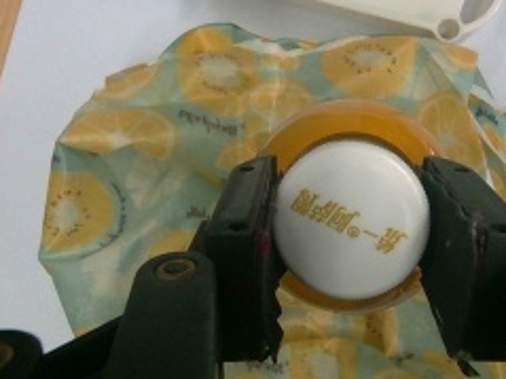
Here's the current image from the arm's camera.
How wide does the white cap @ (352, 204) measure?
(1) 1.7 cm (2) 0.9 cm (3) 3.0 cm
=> 3
